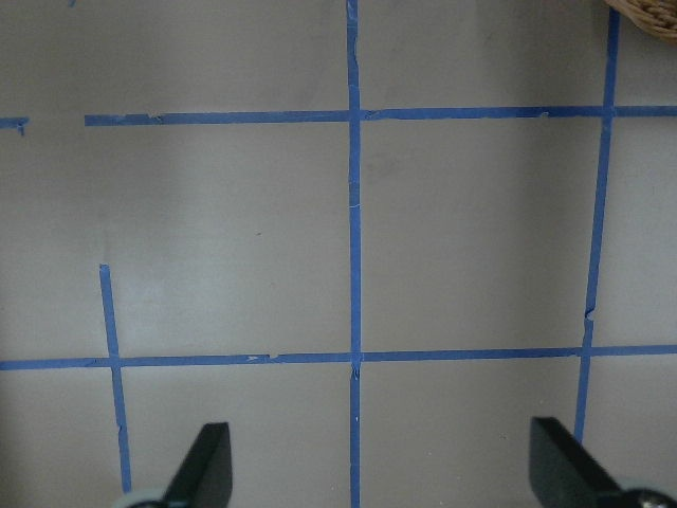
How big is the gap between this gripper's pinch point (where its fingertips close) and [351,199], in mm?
327

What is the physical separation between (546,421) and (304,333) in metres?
0.370

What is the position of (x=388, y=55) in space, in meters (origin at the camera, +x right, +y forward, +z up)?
(0.043, 0.443, 0.179)

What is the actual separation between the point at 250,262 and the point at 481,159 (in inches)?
9.53

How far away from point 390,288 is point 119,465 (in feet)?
1.132

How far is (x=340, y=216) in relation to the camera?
1.546ft

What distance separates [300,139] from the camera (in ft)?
1.497

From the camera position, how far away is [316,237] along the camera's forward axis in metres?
0.475

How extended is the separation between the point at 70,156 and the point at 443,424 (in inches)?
17.88

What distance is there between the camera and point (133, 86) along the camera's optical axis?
1.461 ft

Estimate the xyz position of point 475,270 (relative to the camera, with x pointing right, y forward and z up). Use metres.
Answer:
(0.132, 0.484, -0.016)

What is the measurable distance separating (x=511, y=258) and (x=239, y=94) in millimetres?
301

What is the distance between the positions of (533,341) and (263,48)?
0.385 meters

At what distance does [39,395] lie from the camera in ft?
1.657

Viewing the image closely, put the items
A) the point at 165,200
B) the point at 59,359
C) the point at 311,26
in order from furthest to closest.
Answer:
the point at 59,359 → the point at 165,200 → the point at 311,26

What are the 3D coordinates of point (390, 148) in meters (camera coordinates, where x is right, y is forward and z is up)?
(0.047, 0.459, 0.098)

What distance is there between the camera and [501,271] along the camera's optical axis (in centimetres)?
48.4

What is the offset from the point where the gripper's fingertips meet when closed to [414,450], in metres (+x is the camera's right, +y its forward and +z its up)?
(0.066, 0.362, -0.151)

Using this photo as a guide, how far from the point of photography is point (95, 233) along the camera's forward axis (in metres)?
0.472

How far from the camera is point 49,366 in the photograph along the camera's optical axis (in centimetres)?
49.8

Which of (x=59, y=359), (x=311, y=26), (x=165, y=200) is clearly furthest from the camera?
(x=59, y=359)

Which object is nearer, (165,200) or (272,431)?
(165,200)

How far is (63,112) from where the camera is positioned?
449 mm

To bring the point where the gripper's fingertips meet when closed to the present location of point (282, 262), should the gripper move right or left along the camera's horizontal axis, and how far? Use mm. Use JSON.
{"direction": "left", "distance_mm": 68}

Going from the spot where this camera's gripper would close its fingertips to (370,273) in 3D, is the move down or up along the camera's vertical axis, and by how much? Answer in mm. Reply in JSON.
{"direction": "up", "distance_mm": 38}

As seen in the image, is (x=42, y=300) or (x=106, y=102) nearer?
(x=106, y=102)

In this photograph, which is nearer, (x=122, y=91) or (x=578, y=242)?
(x=122, y=91)
